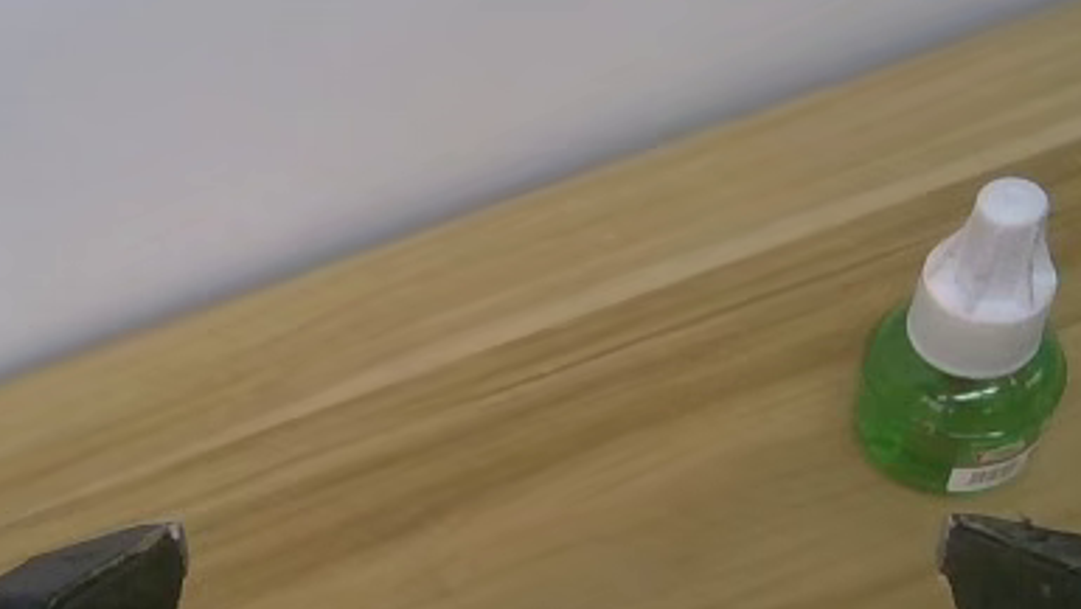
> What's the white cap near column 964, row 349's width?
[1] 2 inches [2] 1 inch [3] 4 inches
2
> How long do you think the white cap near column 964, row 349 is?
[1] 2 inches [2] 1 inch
1
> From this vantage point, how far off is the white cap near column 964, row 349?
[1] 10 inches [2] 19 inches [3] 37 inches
1
